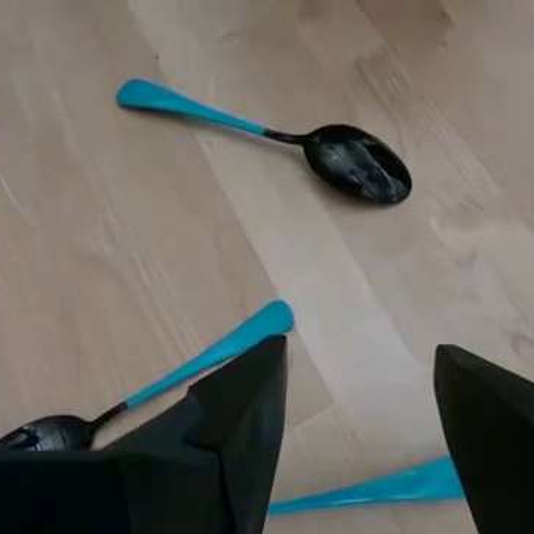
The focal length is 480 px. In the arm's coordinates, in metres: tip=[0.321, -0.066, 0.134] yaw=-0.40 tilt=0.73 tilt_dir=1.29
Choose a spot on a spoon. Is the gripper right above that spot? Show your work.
Spoon: at (352, 160)
Spot straight below the gripper: (373, 408)
Offset right in the image ≈ -0.007 m
Offset up in the image ≈ 0.135 m
Image right, in the arm's axes = (cos(yaw), sin(yaw)) = (cos(-0.40), sin(-0.40)) = (0.921, -0.389)
Image up, in the arm's axes = (-sin(yaw), cos(yaw)) = (0.389, 0.921)
Move = offset right × image right + offset up × image up = -0.007 × (0.921, -0.389) + 0.135 × (0.389, 0.921) = (0.046, 0.127) m
New position = tip + move = (0.321, -0.066) + (0.046, 0.127) = (0.367, 0.061) m
Length of the move = √(0.046² + 0.127²) = 0.135 m
Lined up (within 0.02 m)? 0.135 ≥ 0.02, so no
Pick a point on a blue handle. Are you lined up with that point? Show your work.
Blue handle: at (273, 321)
Spot straight below the gripper: (373, 408)
Offset right in the image ≈ -0.052 m
Offset up in the image ≈ 0.045 m
Image right, in the arm's axes = (cos(yaw), sin(yaw)) = (cos(-0.40), sin(-0.40)) = (0.921, -0.389)
Image up, in the arm's axes = (-sin(yaw), cos(yaw)) = (0.389, 0.921)
Move = offset right × image right + offset up × image up = -0.052 × (0.921, -0.389) + 0.045 × (0.389, 0.921) = (-0.030, 0.062) m
New position = tip + move = (0.321, -0.066) + (-0.030, 0.062) = (0.291, -0.004) m
Length of the move = √((-0.030)² + 0.062²) = 0.069 m
Lined up (within 0.02 m)? 0.069 ≥ 0.02, so no
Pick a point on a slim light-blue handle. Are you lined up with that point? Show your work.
Slim light-blue handle: at (424, 482)
Spot straight below the gripper: (373, 408)
Offset right in the image ≈ 0.022 m
Offset up in the image ≈ -0.034 m
Image right, in the arm's axes = (cos(yaw), sin(yaw)) = (cos(-0.40), sin(-0.40)) = (0.921, -0.389)
Image up, in the arm's axes = (-sin(yaw), cos(yaw)) = (0.389, 0.921)
Move = offset right × image right + offset up × image up = 0.022 × (0.921, -0.389) + (-0.034) × (0.389, 0.921) = (0.007, -0.040) m
New position = tip + move = (0.321, -0.066) + (0.007, -0.040) = (0.328, -0.106) m
Length of the move = √(0.007² + (-0.040)²) = 0.041 m
Lined up (within 0.02 m)? 0.041 ≥ 0.02, so no
